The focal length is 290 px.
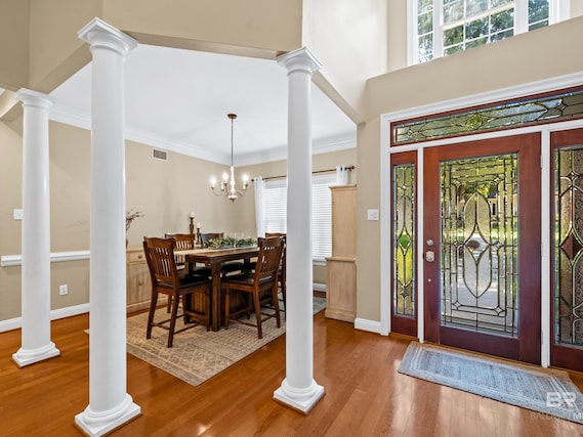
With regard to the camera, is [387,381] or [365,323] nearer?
[387,381]

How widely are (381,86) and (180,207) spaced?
385 centimetres

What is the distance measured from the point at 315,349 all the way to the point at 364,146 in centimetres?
222

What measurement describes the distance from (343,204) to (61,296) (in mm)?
3857

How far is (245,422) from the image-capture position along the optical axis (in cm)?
177

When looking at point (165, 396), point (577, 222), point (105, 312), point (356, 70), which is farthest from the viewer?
point (356, 70)

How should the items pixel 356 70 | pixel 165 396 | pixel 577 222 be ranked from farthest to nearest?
1. pixel 356 70
2. pixel 577 222
3. pixel 165 396

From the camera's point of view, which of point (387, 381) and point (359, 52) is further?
point (359, 52)

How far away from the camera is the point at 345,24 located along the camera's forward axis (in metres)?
2.61

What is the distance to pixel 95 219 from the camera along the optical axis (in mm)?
1691

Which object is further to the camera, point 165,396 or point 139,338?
point 139,338

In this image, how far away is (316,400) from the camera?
1958 mm

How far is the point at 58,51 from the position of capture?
2078mm

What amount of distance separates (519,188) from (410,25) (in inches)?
89.6

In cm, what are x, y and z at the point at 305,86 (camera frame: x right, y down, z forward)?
(10, -91, 198)

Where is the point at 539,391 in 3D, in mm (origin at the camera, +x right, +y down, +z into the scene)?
(1789, 1249, 2106)

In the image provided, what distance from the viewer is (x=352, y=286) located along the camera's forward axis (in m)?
3.53

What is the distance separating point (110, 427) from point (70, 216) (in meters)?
3.14

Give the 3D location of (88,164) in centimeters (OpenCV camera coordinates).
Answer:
(-289, -77, 404)

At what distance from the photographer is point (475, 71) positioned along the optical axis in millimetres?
2710

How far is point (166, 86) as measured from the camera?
313 cm

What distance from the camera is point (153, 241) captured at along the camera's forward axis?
2.80 metres

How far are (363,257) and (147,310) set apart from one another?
305 cm
